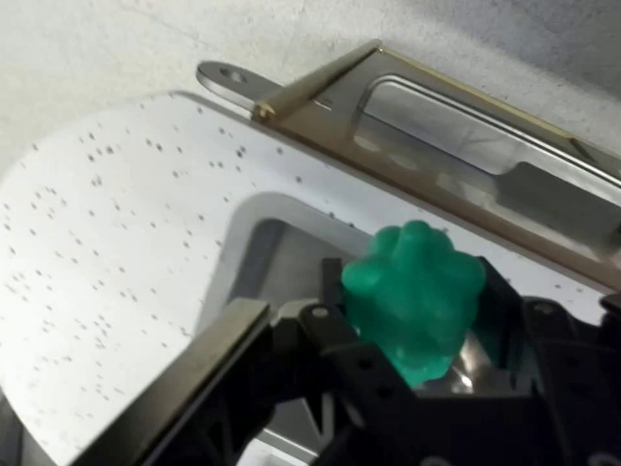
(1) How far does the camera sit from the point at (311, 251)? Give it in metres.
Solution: Maybe 0.289 m.
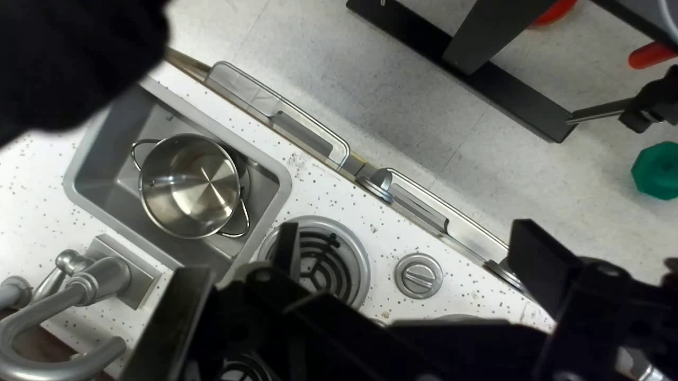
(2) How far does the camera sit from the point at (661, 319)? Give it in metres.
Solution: Maybe 0.099 m.
